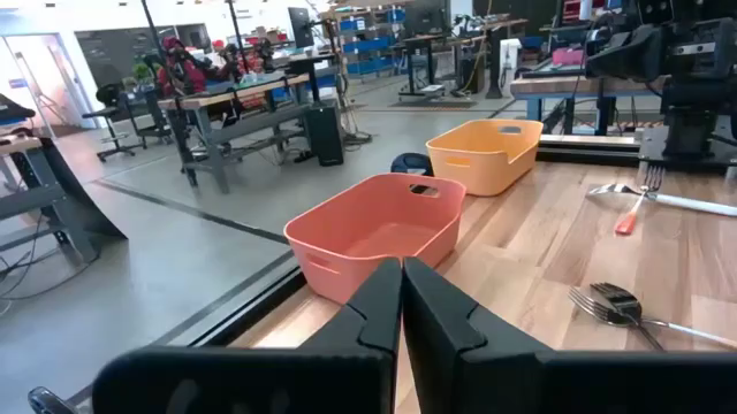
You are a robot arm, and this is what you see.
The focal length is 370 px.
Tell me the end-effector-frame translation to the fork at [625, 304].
8.6 in right; 5.4 in down; 7.4 in forward
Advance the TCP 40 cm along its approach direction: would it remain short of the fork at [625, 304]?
no
